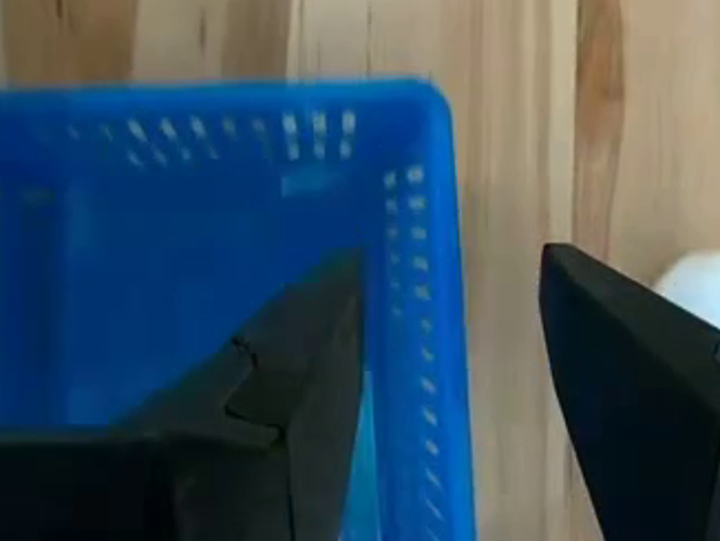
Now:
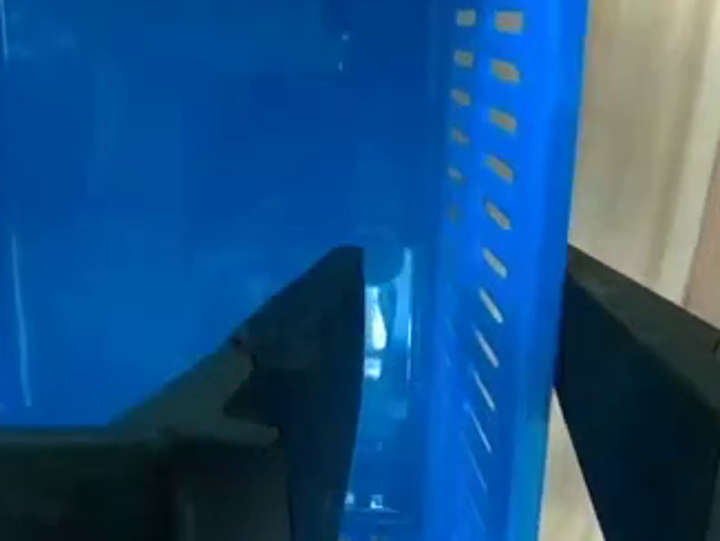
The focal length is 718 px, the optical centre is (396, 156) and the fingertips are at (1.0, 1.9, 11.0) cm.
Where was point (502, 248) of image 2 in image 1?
[432, 336]
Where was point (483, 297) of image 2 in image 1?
[425, 376]
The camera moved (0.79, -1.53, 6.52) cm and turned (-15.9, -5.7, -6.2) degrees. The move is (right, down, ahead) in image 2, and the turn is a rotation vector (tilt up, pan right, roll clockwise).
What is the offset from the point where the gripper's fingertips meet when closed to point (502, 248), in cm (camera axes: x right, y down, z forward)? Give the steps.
Match in image 1: (432, 336)
Lens distortion: small
Without the rotation = (432, 336) rotated by (15.9, 5.7, 6.2) degrees = (494, 141)
Parallax in y = 141 - 248 = -107 px
Pixels from centre = 141 - 156 = -15 px
Depth = (focal length * move down - pixels from centre * move ahead) / parallax = (718 * (-1.53) - (-15) * 6.52) / (-107) = (-1098.54 - (-97.8)) / (-107) = -1000.74 / (-107) = 9.4 cm
Right of the camera = (x - centre x) * depth / focal length = (502 - 396) * 9.4 / 718 = 1.4 cm
Down from the camera = (y - centre y) * depth / focal length = (248 - 156) * 9.4 / 718 = 1.2 cm
From the fingertips = (right, down, depth) - fingertips = (1.4, 1.2, 9.4) - (1.0, 1.9, 11.0) = (0.4, -0.7, -1.6) cm
Would the fingertips close on that exact spot? maybe
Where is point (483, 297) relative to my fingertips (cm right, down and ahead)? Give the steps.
Match in image 1: (425, 376)
Lens distortion: small
Without the rotation = (425, 376) rotated by (15.9, 5.7, 6.2) degrees = (482, 177)
Parallax in y = 177 - 297 = -120 px
Pixels from centre = 177 - 156 = 21 px
Depth = (focal length * move down - pixels from centre * move ahead) / parallax = (718 * (-1.53) - 21 * 6.52) / (-120) = (-1098.54 - 136.92) / (-120) = -1235.46 / (-120) = 10.3 cm
Right of the camera = (x - centre x) * depth / focal length = (483 - 396) * 10.3 / 718 = 1.2 cm
Down from the camera = (y - centre y) * depth / focal length = (297 - 156) * 10.3 / 718 = 2.0 cm
From the fingertips = (right, down, depth) - fingertips = (1.2, 2.0, 10.3) - (1.0, 1.9, 11.0) = (0.2, 0.1, -0.7) cm
Would the fingertips close on that exact spot? yes
